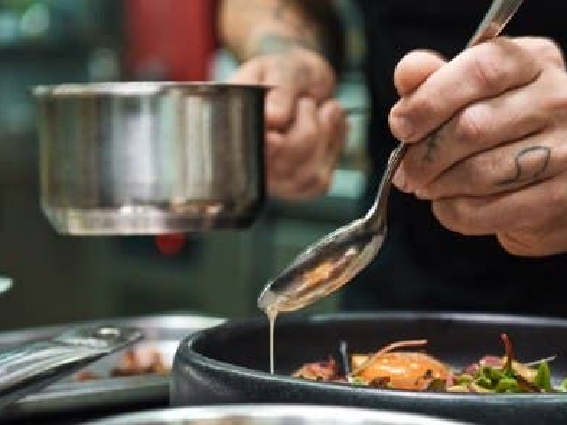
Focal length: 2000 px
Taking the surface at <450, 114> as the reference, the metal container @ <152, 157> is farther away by 195 mm.
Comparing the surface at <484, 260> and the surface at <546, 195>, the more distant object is the surface at <484, 260>.
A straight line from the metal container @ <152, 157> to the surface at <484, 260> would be 317 mm long.
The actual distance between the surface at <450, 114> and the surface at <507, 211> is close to 78 mm.
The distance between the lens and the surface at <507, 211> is 1018 mm.
